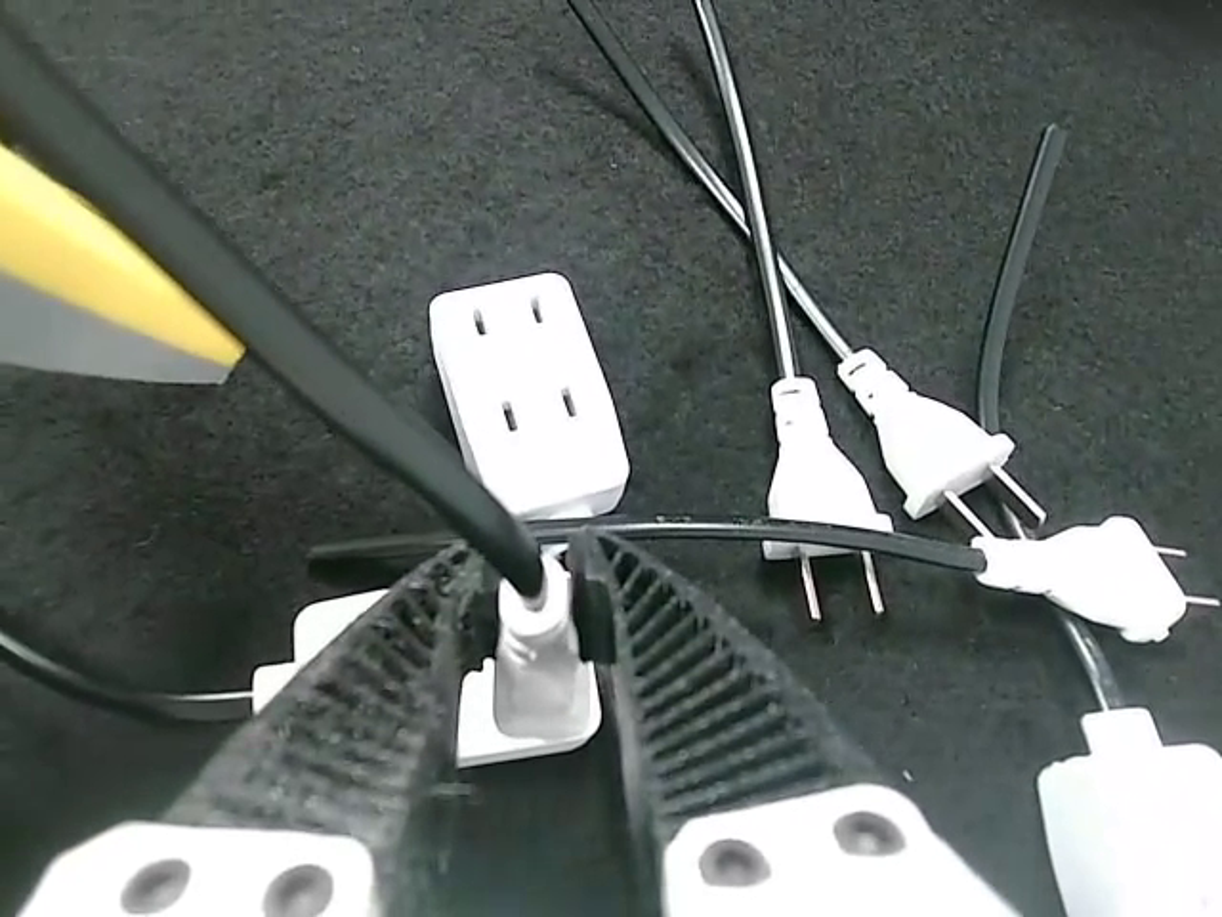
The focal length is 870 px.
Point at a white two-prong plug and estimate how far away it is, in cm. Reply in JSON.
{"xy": [816, 482], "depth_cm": 17.2}
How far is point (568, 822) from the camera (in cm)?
15.2
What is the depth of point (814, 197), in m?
0.222
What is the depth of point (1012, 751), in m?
0.165
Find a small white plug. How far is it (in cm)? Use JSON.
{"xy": [940, 457], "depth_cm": 17.9}
